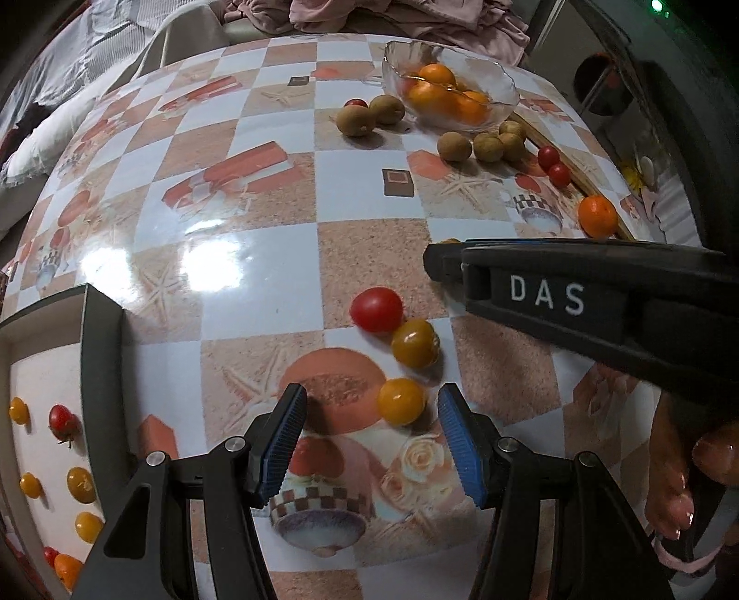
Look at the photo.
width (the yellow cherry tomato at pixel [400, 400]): 22 mm
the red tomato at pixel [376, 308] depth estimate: 127 mm
